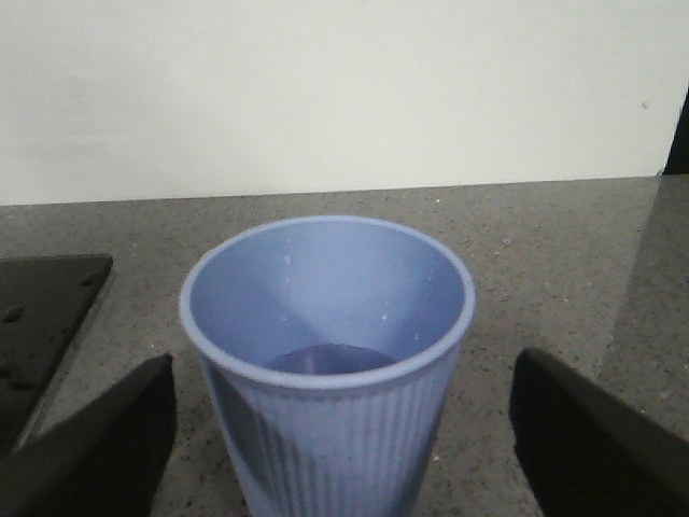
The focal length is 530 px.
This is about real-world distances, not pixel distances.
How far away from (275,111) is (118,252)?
0.161m

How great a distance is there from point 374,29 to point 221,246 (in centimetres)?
29.2

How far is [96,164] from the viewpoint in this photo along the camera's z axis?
1.410ft

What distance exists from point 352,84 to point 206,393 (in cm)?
26.9

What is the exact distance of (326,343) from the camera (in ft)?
0.667

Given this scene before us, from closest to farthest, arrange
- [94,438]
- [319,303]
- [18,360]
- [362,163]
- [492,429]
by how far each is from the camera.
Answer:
1. [94,438]
2. [319,303]
3. [492,429]
4. [18,360]
5. [362,163]

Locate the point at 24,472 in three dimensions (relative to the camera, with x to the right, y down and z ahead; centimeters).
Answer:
(-4.3, 3.0, 7.1)

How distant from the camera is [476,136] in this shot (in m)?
0.461

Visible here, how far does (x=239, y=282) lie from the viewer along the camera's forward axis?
0.572 ft

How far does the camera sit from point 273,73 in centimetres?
40.9

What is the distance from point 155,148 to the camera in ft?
1.405

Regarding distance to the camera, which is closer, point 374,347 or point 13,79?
point 374,347

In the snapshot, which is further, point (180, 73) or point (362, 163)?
point (362, 163)

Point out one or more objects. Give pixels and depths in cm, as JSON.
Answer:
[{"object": "ribbed blue cup", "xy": [329, 432], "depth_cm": 13.0}]

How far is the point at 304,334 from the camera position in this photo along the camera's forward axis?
0.652ft

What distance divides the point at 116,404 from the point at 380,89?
376 millimetres

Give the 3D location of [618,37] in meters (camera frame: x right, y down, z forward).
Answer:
(0.220, -0.171, 0.433)

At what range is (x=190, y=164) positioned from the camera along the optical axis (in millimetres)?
438
